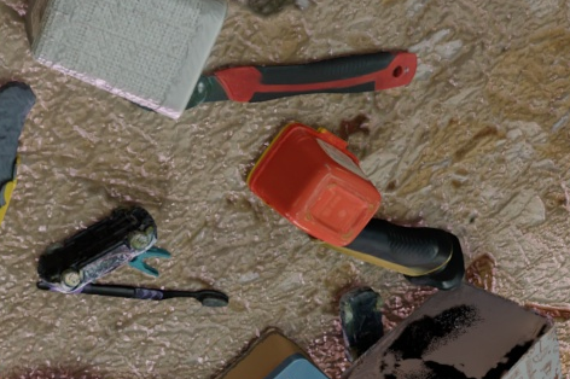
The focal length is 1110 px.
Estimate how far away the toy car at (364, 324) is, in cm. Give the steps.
Endpoints: (350, 287), (361, 355)
Real size ~ 6.8 cm
Size in the image = sqrt((361 - 350)**2 + (355 - 287)**2) = 69 px
Distance from the camera = focal length * real size / size in the image = 1110 * 6.8 / 69 = 109.4 cm
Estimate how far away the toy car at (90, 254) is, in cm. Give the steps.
Endpoints: (39, 284), (153, 217)
Real size ~ 10.8 cm
Size in the image = sqrt((153 - 39)**2 + (284 - 217)**2) = 132 px
Distance from the camera = focal length * real size / size in the image = 1110 * 10.8 / 132 = 90.8 cm
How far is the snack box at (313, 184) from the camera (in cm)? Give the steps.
Endpoints: (268, 145), (369, 222)
Real size ~ 10.7 cm
Size in the image = sqrt((369 - 268)**2 + (222 - 145)**2) = 127 px
Distance from the camera = focal length * real size / size in the image = 1110 * 10.7 / 127 = 93.5 cm
